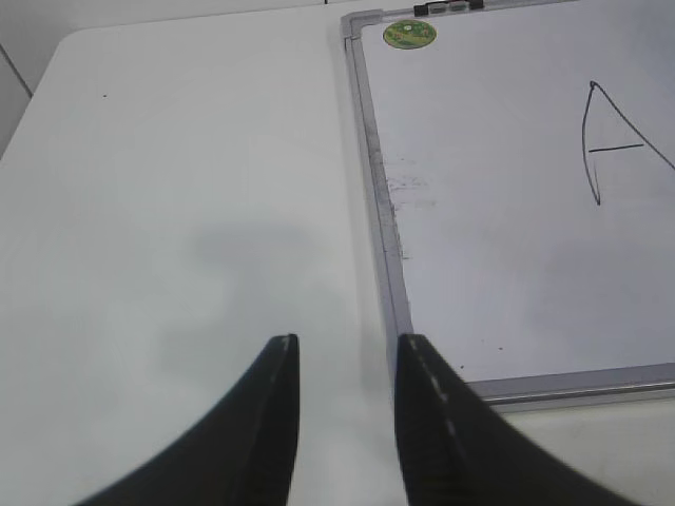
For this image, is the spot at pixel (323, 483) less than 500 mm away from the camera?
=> yep
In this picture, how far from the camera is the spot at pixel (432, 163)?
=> 422 mm
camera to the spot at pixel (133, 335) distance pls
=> 358 mm
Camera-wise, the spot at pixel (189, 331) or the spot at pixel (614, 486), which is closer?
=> the spot at pixel (614, 486)
